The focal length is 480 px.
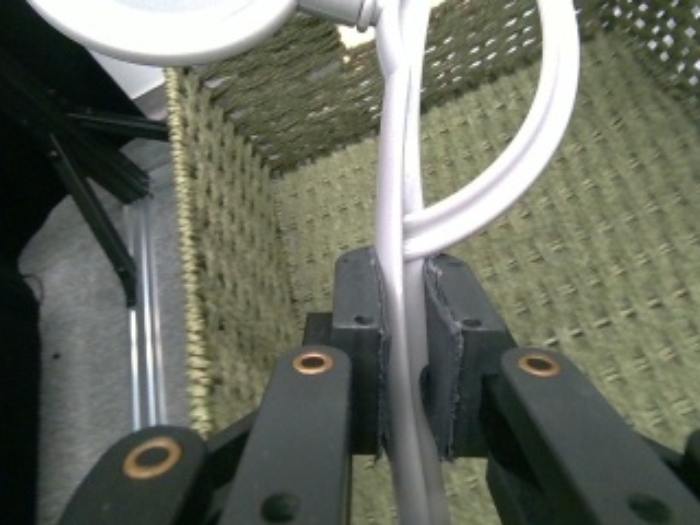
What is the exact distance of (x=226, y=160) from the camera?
26.8 cm

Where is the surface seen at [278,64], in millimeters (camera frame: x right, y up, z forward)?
(-42, 118, 281)

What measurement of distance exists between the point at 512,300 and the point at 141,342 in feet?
3.337

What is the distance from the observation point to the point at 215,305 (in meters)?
0.185

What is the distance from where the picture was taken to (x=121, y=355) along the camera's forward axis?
1.083 meters

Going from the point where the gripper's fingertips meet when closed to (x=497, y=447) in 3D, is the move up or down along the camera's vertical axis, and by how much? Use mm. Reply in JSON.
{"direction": "down", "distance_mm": 21}

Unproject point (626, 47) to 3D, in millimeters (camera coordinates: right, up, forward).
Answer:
(173, 135, 294)

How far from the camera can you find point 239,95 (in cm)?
29.0

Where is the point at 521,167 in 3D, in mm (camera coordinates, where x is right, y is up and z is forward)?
(33, 18, 91)

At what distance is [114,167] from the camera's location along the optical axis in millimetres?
1191

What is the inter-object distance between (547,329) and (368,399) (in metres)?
0.189

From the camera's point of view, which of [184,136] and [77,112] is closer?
[184,136]

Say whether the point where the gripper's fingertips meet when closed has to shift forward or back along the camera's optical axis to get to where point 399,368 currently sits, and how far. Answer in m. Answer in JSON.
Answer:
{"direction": "back", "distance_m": 0.026}

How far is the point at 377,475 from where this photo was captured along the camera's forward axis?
23.3 centimetres

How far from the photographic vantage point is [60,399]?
108.6cm

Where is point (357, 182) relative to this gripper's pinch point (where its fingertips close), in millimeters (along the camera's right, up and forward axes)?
(-5, 61, 205)

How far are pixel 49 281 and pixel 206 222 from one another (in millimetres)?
1294

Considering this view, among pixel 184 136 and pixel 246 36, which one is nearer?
pixel 246 36

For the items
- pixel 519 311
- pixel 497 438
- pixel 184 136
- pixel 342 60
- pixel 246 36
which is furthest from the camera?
pixel 342 60

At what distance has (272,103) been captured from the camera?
0.300m

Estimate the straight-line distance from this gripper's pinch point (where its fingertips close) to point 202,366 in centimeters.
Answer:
8.1

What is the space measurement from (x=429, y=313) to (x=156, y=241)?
4.031 feet

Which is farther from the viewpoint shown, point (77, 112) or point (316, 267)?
point (77, 112)

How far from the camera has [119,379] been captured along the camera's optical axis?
3.467ft

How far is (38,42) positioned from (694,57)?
114.5 cm

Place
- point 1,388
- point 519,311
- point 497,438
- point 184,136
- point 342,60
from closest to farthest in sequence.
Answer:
point 497,438 < point 184,136 < point 519,311 < point 342,60 < point 1,388

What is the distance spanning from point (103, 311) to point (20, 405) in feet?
0.860
